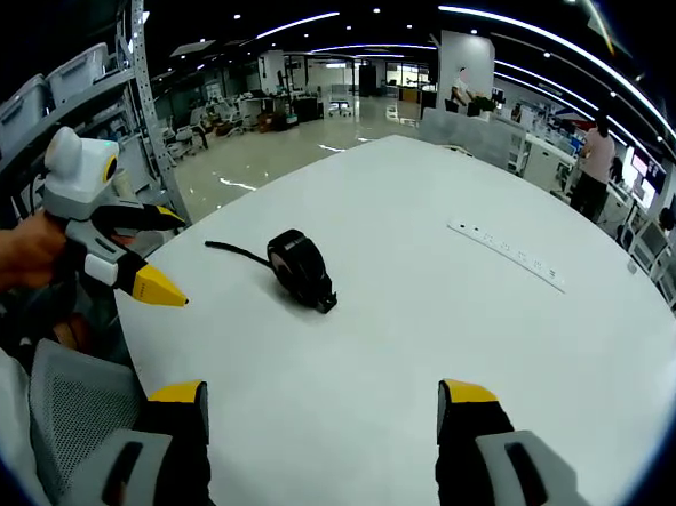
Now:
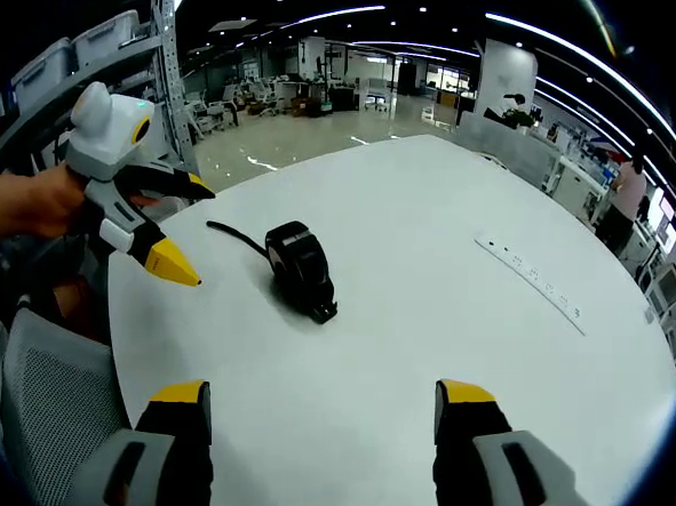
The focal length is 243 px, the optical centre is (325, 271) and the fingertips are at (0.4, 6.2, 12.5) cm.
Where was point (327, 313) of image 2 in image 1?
[328, 303]
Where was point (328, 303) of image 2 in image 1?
[329, 294]
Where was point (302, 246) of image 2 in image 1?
[301, 249]
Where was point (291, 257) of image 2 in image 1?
[294, 260]
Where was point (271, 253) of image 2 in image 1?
[274, 258]
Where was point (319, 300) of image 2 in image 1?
[321, 294]
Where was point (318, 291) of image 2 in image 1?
[319, 286]
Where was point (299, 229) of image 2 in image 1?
[296, 235]
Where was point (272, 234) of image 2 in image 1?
[274, 242]
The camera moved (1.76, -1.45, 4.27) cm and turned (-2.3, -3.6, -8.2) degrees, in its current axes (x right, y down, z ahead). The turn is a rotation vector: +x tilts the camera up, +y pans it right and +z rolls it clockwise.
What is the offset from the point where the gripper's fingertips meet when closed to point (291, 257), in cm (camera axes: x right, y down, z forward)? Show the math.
Match in image 1: (294, 260)
Lens distortion: small
Without the rotation = (294, 260) rotated by (2.3, 3.6, 8.2) degrees = (312, 247)
Shift in x = 312 - 291 = 21 px
Pixels from centre = 312 - 325 = -13 px
Depth = (focal length * move right - pixels from centre * move ahead) / shift = (243 * 1.76 - (-13) * 4.27) / 21 = (427.68 - (-55.51)) / 21 = 483.19 / 21 = 23.0 cm
Right of the camera = (x - centre x) * depth / focal length = (291 - 325) * 23.0 / 243 = -3.2 cm
Down from the camera = (y - centre y) * depth / focal length = (257 - 271) * 23.0 / 243 = -1.3 cm
Offset = (right, down, depth) - fingertips = (-3.2, -1.3, 23.0) - (0.4, 6.2, 12.5) = (-3.6, -7.5, 10.5) cm
Between the fingers? no
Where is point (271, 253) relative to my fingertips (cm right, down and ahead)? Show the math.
Match in image 1: (274, 258)
Lens distortion: small
Without the rotation = (274, 258) rotated by (2.3, 3.6, 8.2) degrees = (293, 242)
Shift in x = 293 - 271 = 22 px
Pixels from centre = 293 - 325 = -32 px
Depth = (focal length * move right - pixels from centre * move ahead) / shift = (243 * 1.76 - (-32) * 4.27) / 22 = (427.68 - (-136.64)) / 22 = 564.32 / 22 = 25.7 cm
Right of the camera = (x - centre x) * depth / focal length = (271 - 325) * 25.7 / 243 = -5.7 cm
Down from the camera = (y - centre y) * depth / focal length = (253 - 271) * 25.7 / 243 = -1.9 cm
Offset = (right, down, depth) - fingertips = (-5.7, -1.9, 25.7) - (0.4, 6.2, 12.5) = (-6.1, -8.1, 13.2) cm
Between the fingers? no
